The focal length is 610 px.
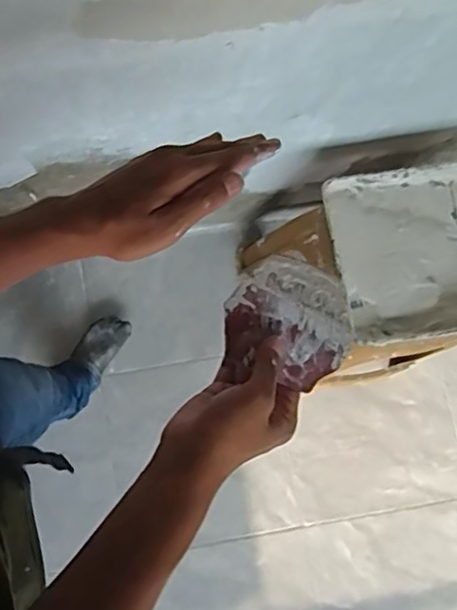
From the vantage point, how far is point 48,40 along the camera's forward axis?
60.2cm

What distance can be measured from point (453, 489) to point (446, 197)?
27.99 inches

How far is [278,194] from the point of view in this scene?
4.374ft

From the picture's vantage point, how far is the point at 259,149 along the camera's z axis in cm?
44.5

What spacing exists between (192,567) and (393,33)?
1.105 m

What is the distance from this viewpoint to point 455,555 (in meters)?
1.453

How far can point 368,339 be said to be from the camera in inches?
39.63

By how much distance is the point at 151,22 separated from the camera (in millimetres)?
617

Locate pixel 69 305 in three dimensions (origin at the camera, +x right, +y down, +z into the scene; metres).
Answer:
(-0.379, 0.000, 1.391)

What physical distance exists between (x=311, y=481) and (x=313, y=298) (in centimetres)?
99.8

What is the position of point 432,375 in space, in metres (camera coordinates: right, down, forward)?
(0.450, 0.155, 1.527)

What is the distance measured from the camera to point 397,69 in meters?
0.864

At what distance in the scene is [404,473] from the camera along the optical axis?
4.827 ft

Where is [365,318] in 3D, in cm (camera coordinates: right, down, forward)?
(20.5, 1.7, 102.6)

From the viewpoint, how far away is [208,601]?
4.425 ft

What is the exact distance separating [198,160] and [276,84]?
0.443 metres
